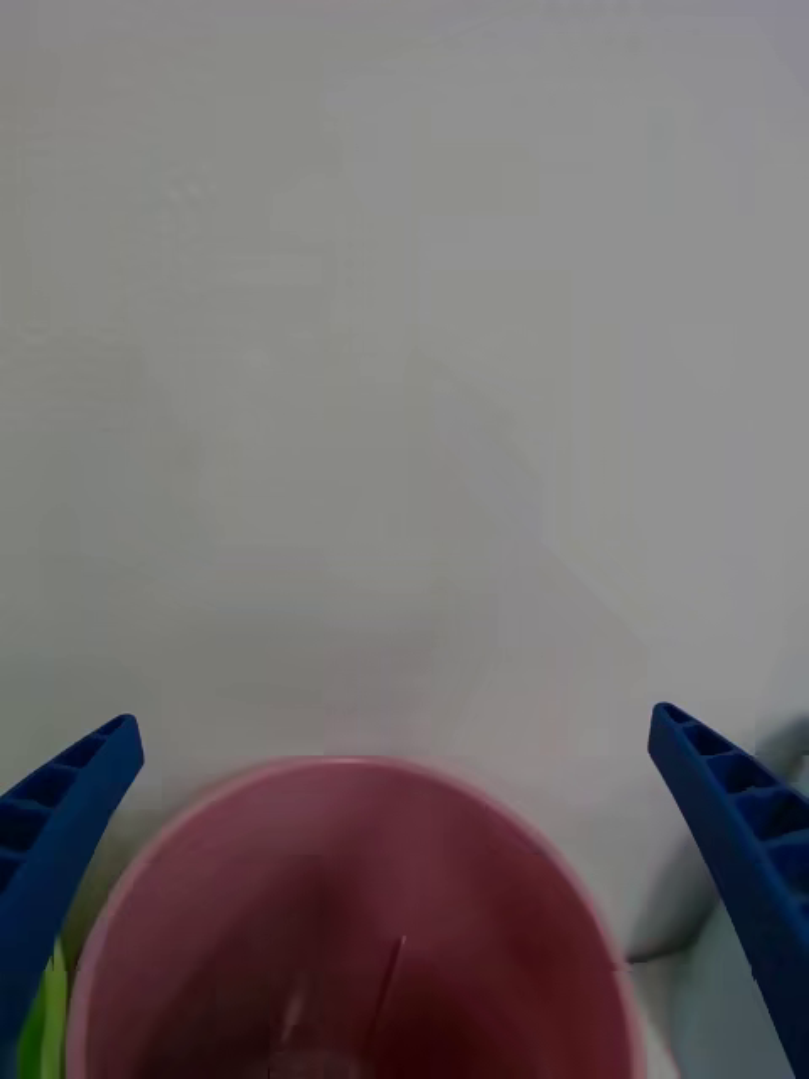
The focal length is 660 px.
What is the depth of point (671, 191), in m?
0.197
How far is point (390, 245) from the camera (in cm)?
18.3
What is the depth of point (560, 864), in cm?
24.1
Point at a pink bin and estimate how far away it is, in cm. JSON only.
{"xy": [337, 911], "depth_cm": 29.0}
